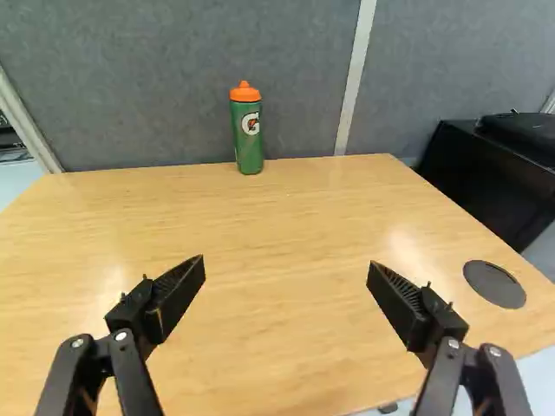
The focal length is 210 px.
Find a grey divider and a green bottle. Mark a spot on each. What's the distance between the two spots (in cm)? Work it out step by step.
Grey divider: at (122, 81), depth: about 49.1 cm
Green bottle: at (245, 99), depth: about 46.3 cm
Difference in the image plane: about 31.1 cm
Depth difference = 49.1 - 46.3 = 2.8 cm
Total distance = sqrt(difference in the image plane^2 + depth difference^2) = sqrt(31.1^2 + 2.8^2) = 31.2 cm
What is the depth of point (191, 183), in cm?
54.9
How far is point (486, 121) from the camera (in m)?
0.614
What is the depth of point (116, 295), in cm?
31.2
